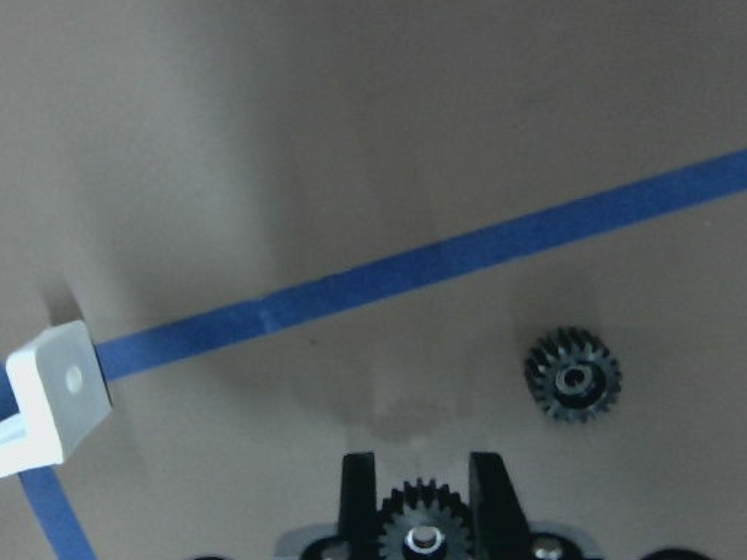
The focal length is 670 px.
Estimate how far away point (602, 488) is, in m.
0.183
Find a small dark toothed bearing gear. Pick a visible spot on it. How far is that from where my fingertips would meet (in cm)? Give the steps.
Where the fingertips would meet: at (421, 495), depth ≈ 16.0 cm
Small dark toothed bearing gear: at (573, 373), depth ≈ 16.7 cm
Forward = object depth − fingertip depth = 16.7 − 16.0 = 0.7 cm
Right of the fingertips ≈ 3.8 cm
Down from the fingertips ≈ -2.8 cm
Total distance = √(forward² + right² + down²) = √(0.7² + 3.8² + (-2.8)²) = 4.8 cm
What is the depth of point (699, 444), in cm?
18.0
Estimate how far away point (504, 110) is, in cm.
15.6
